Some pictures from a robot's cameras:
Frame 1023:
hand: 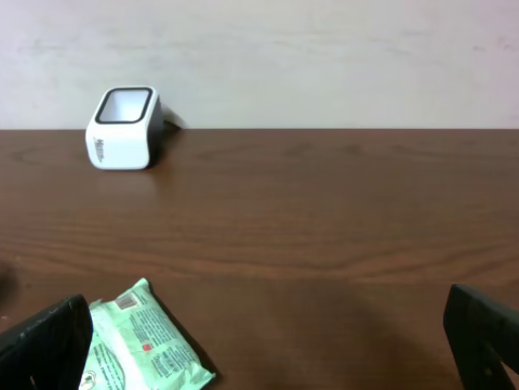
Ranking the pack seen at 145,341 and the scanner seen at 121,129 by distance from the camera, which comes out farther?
scanner
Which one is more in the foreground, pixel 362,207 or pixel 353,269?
pixel 353,269
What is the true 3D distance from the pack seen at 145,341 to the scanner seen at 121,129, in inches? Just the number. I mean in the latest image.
12.2
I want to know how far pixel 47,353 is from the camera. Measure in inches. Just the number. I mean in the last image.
3.0
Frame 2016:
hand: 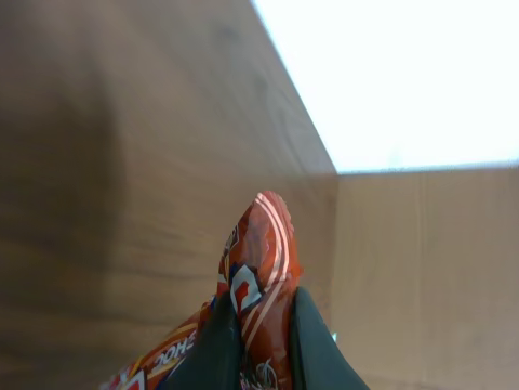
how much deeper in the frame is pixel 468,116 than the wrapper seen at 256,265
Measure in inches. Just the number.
17.9
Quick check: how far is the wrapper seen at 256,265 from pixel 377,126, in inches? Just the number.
22.2
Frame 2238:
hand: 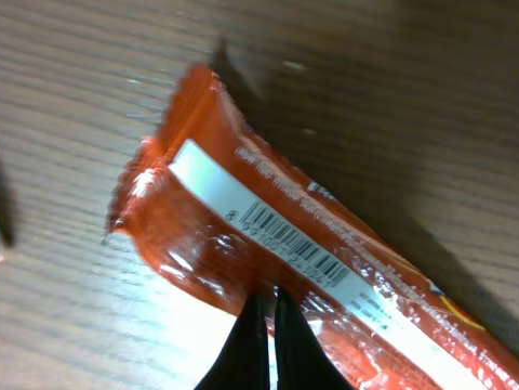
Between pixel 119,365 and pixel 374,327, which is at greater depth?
pixel 119,365
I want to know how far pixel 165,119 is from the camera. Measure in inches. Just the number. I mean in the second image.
9.9
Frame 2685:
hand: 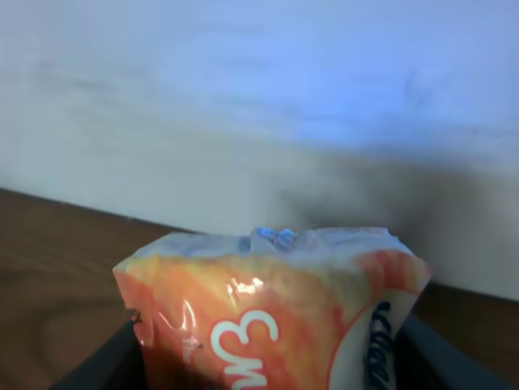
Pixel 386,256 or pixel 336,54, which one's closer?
pixel 386,256
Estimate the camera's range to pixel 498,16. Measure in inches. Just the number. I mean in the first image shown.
19.1
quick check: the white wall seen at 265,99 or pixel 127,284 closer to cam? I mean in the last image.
pixel 127,284
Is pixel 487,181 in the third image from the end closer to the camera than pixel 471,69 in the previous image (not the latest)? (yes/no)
No.
